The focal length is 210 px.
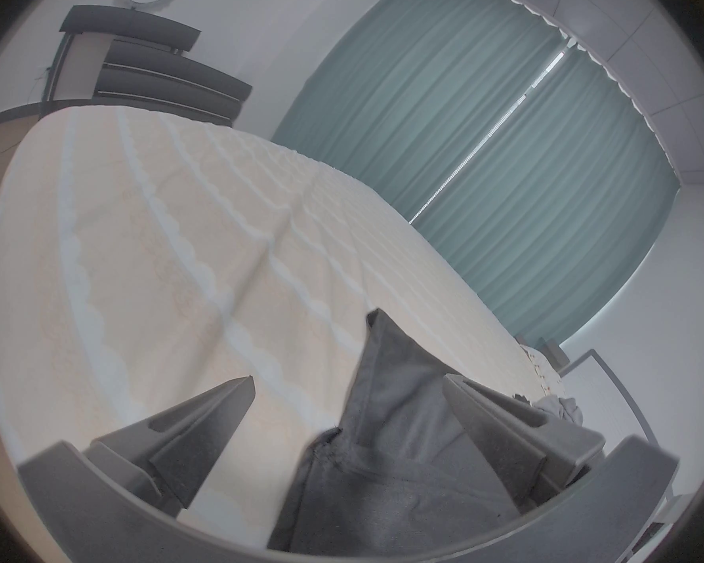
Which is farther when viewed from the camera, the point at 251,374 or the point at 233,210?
the point at 233,210

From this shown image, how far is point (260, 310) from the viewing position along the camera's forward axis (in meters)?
0.14

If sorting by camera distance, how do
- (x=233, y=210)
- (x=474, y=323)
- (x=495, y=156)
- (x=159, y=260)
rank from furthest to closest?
(x=495, y=156) > (x=474, y=323) > (x=233, y=210) > (x=159, y=260)

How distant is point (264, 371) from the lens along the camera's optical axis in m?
0.11

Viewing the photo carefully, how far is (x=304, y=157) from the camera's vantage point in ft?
1.98

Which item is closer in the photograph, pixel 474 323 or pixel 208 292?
pixel 208 292

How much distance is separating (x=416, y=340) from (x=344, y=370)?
0.14 m

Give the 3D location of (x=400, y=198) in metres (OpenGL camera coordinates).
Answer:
(0.377, 0.643, -1.515)

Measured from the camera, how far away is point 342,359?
0.528ft

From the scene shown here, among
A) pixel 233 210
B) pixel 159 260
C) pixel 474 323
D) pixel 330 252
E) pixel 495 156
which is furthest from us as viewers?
pixel 495 156

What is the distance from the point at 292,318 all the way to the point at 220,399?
0.308 ft

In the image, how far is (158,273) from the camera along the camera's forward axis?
0.10 m

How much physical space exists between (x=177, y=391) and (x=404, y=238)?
731 mm

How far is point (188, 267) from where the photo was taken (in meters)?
0.12

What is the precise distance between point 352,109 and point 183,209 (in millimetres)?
1902

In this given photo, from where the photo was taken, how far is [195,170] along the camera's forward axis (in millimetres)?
191

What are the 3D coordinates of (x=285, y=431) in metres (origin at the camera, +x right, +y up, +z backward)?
(-0.037, -0.084, -0.097)

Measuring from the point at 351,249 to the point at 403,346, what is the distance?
0.17m

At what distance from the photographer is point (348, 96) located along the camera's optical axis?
139.5cm

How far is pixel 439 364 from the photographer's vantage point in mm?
240

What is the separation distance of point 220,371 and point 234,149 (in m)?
0.37

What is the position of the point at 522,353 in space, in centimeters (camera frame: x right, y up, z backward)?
(107.7, -45.2, -103.4)

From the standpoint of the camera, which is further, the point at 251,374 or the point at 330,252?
the point at 330,252
